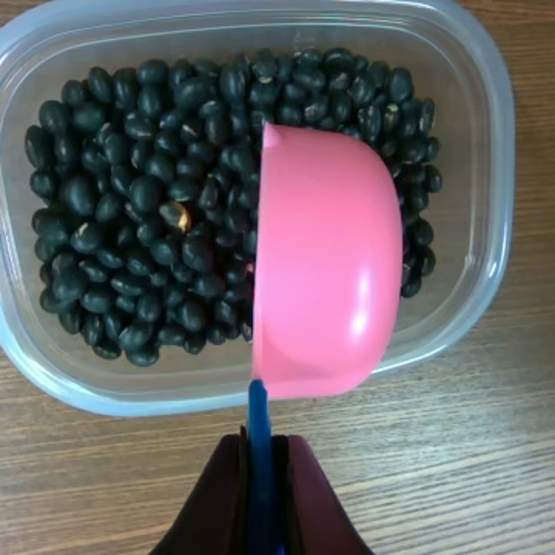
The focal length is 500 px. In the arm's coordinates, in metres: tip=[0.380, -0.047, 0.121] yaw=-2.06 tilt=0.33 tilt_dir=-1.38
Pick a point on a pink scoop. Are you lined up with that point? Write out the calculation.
Pink scoop: pixel (329, 245)
Going straight down, the gripper lands at: (208, 335)
Offset right in the image ~ 0.021 m
Offset up in the image ~ 0.036 m
Image right, in the arm's axes = (cos(yaw), sin(yaw)) = (cos(-2.06), sin(-2.06)) = (-0.470, -0.883)
Image up, in the arm's axes = (-sin(yaw), cos(yaw)) = (0.883, -0.470)
Move = offset right * image right + offset up * image up = 0.021 * (-0.470, -0.883) + 0.036 * (0.883, -0.470) = (0.022, -0.035) m
Target = tip + move = (0.380, -0.047) + (0.022, -0.035) = (0.402, -0.082) m
Distance to move = sqrt(0.022**2 + (-0.035)**2) = 0.041 m
Lined up (within 0.02 m)? 0.041 >= 0.02, so no
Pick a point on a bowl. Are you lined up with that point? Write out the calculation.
Bowl: pixel (73, 36)
Going straight down, the gripper lands at: (208, 335)
Offset right in the image ~ -0.034 m
Offset up in the image ~ 0.086 m
Image right, in the arm's axes = (cos(yaw), sin(yaw)) = (cos(-2.06), sin(-2.06)) = (-0.470, -0.883)
Image up, in the arm's axes = (-sin(yaw), cos(yaw)) = (0.883, -0.470)
Move = offset right * image right + offset up * image up = -0.034 * (-0.470, -0.883) + 0.086 * (0.883, -0.470) = (0.092, -0.010) m
Target = tip + move = (0.380, -0.047) + (0.092, -0.010) = (0.472, -0.057) m
Distance to move = sqrt(0.092**2 + (-0.010)**2) = 0.093 m
Lined up (within 0.02 m)? 0.093 >= 0.02, so no
